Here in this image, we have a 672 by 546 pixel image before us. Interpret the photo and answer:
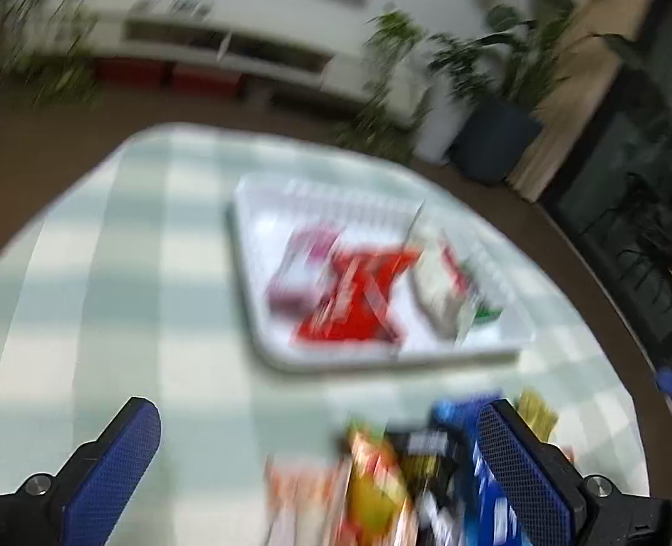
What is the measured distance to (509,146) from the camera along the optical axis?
84.10 inches

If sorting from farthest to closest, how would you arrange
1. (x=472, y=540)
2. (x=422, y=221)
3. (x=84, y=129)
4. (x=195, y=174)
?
(x=84, y=129) > (x=422, y=221) > (x=195, y=174) > (x=472, y=540)

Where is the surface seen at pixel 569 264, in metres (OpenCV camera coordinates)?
(1.474, -0.073, 2.124)

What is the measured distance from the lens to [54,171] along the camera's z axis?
3.287 feet

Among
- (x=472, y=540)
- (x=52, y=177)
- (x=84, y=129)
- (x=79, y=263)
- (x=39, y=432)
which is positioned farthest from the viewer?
(x=84, y=129)

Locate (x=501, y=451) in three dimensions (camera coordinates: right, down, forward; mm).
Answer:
(48, 50, 94)

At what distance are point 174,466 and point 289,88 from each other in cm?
202.9

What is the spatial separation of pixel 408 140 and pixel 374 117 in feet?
0.987

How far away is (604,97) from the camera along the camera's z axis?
207.6 cm

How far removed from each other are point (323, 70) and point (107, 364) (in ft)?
5.980

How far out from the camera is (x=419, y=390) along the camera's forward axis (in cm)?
29.1

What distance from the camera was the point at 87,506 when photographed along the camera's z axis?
0.058m

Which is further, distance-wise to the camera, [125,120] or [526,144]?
[526,144]

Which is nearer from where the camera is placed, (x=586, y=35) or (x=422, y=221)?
(x=422, y=221)

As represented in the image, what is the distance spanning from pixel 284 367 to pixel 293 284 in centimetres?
6.3

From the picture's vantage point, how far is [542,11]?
1777mm

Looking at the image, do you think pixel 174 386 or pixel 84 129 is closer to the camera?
pixel 174 386

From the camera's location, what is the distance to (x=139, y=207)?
321mm

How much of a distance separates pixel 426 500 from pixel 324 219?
28.7 cm

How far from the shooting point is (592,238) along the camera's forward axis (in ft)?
8.317

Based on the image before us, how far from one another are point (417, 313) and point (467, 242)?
141mm

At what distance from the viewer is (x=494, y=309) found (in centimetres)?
38.2

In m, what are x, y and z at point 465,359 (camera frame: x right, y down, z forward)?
(0.121, 0.079, 0.338)
